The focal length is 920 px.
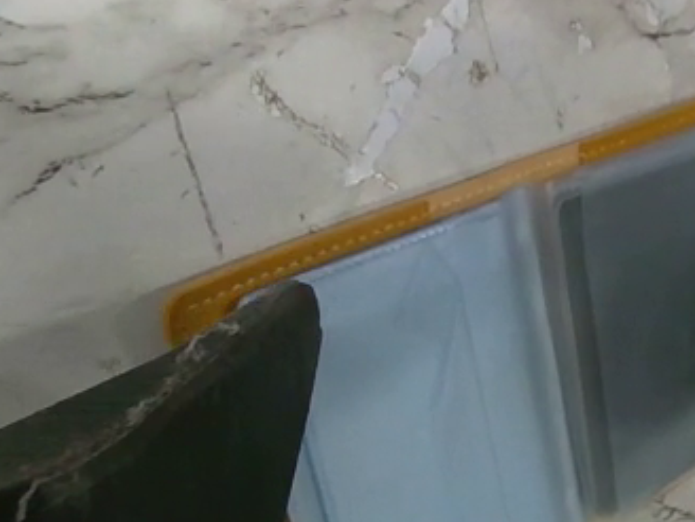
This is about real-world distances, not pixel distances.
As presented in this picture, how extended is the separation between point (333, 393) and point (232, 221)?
0.131 ft

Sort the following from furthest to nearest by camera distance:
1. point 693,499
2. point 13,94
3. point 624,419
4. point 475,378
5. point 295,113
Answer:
point 693,499 > point 624,419 > point 475,378 > point 295,113 > point 13,94

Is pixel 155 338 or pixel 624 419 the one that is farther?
pixel 624 419

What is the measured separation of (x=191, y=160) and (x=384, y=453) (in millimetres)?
73

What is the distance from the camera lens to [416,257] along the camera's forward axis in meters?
0.197

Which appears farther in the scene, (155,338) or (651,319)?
(651,319)

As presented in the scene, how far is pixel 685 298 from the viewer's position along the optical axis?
0.757ft

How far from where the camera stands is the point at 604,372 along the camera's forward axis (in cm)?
22.5

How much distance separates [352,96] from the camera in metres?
0.190

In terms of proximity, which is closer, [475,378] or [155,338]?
[155,338]

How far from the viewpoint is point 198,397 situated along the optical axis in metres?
0.103

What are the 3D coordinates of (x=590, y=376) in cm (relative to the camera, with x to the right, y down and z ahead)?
(6.0, 2.9, 22.3)

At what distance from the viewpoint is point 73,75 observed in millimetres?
168

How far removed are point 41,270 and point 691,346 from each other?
157 mm

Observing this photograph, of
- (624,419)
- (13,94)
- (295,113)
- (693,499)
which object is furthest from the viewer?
(693,499)

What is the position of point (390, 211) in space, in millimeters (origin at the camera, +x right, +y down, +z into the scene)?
(10, -11, 197)

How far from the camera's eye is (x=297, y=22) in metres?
0.182

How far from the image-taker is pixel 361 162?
193 millimetres

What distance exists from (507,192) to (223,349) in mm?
107

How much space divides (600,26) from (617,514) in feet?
0.422

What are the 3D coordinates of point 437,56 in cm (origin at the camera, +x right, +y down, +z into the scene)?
(1.9, -4.4, 19.6)

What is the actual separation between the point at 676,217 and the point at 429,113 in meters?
0.074

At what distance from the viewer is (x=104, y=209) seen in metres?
0.175
